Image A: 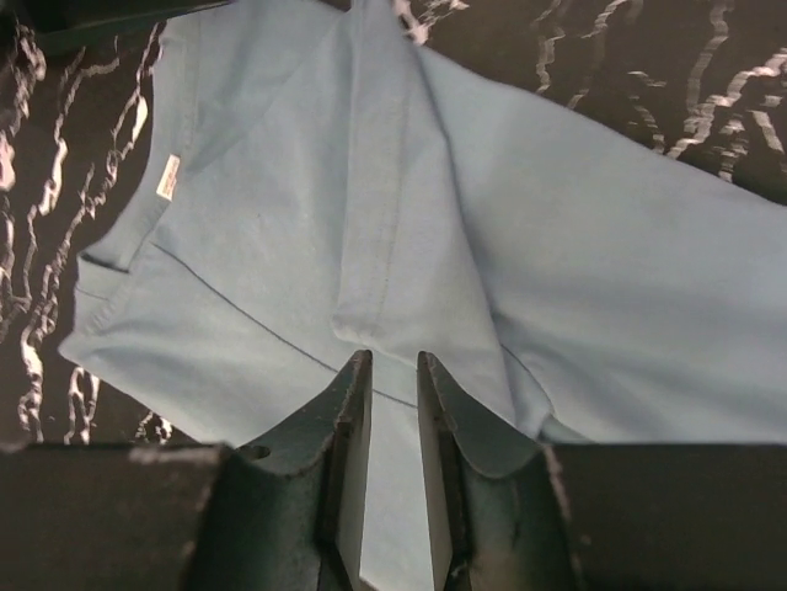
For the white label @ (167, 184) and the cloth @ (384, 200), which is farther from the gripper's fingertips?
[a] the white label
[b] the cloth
a
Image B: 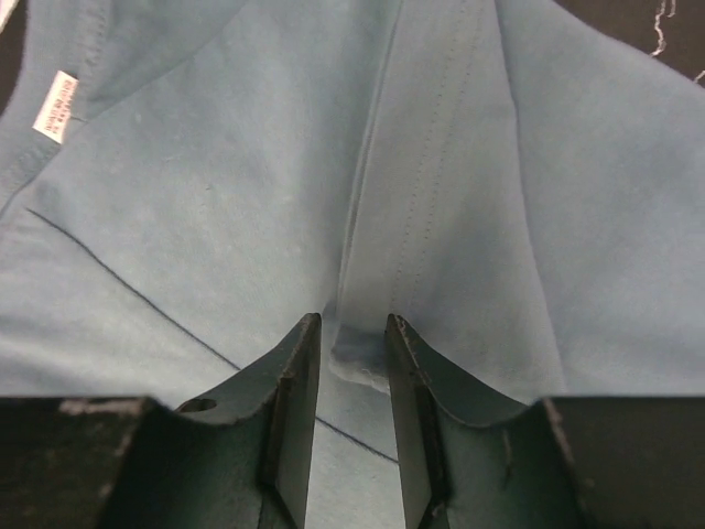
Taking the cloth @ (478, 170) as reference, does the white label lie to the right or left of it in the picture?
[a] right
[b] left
b
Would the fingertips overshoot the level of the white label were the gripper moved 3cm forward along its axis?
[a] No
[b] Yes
a
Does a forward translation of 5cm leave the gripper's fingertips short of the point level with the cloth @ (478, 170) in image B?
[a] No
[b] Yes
a
